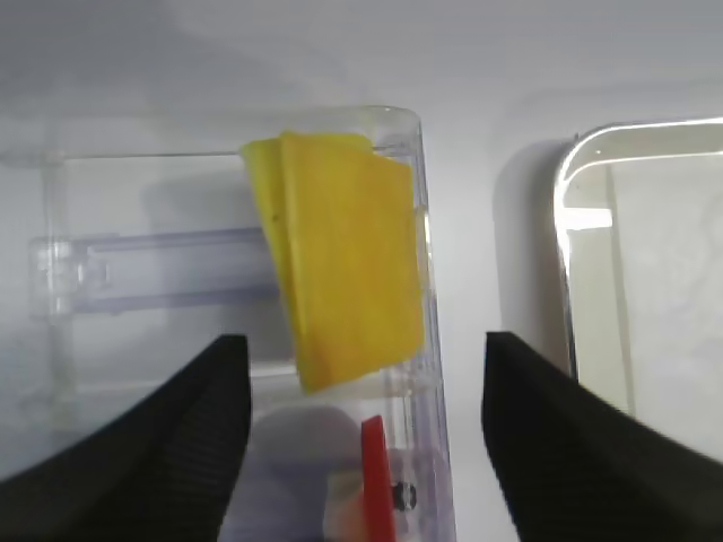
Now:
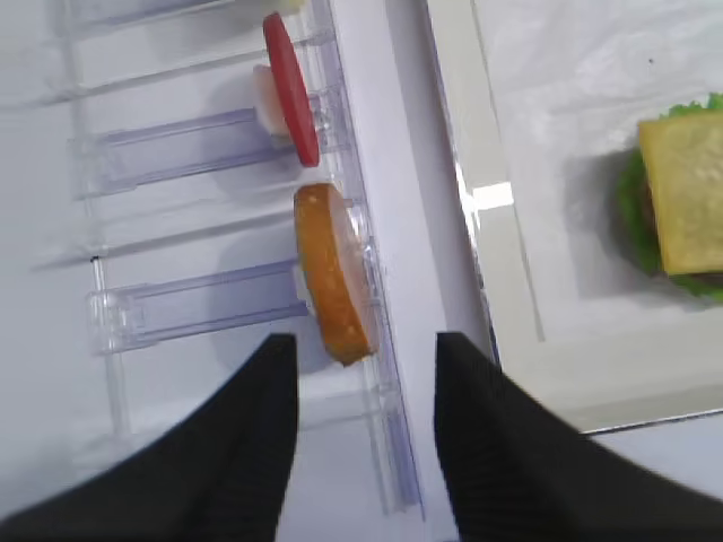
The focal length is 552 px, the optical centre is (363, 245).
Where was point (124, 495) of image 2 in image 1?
on the gripper
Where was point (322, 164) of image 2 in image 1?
out of view
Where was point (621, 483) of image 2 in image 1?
on the gripper
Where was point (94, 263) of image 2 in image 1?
out of view
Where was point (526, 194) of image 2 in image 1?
out of view
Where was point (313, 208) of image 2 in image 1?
out of view
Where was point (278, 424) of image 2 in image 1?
on the gripper
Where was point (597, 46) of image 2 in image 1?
out of view
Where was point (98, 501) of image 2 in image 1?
on the gripper
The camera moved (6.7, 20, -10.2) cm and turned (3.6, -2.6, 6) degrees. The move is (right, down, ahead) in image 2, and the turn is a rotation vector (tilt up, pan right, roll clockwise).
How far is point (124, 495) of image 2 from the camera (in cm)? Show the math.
In image 1: it moves with the camera, so can't triangulate
Depth by eye ~ 6.1 cm
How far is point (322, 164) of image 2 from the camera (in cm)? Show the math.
In image 1: out of view, so can't triangulate
Depth by eye ~ 34.8 cm
